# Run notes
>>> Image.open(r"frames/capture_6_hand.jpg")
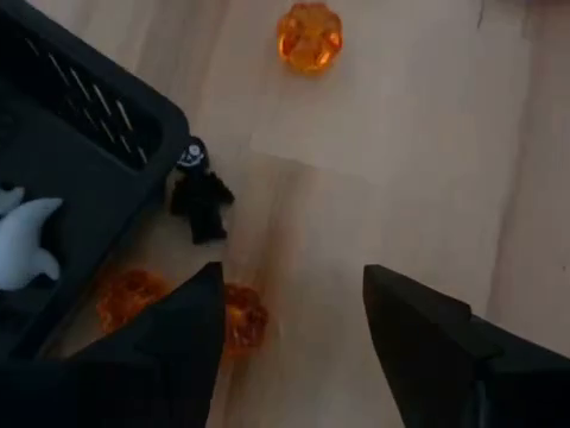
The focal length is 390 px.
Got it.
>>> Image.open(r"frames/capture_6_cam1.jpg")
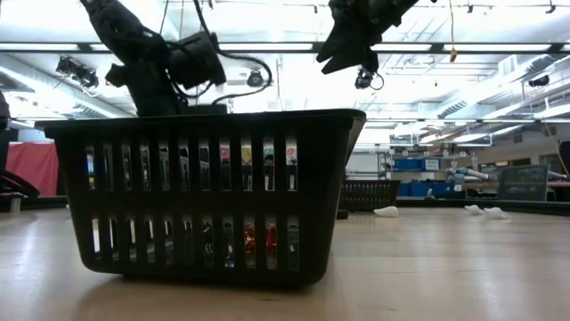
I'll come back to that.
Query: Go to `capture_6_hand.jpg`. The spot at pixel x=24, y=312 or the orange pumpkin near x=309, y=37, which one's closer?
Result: The spot at pixel x=24, y=312
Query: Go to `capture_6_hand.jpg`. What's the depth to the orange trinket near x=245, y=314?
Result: Approx. 12 cm
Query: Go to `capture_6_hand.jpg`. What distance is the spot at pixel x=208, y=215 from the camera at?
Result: Approx. 12 cm
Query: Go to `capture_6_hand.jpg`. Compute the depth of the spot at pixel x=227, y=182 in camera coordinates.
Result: Approx. 13 cm
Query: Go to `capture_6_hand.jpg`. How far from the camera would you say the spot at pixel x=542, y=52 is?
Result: Approx. 15 cm
